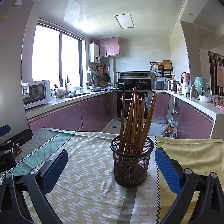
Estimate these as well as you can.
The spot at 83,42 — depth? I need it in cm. 221 centimetres
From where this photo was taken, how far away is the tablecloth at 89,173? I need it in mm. 240 millimetres
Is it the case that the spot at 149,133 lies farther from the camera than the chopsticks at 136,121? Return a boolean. true
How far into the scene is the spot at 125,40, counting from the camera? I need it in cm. 258 centimetres
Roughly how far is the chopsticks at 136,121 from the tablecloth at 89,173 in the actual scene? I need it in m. 0.18 metres
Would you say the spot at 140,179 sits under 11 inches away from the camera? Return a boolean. true
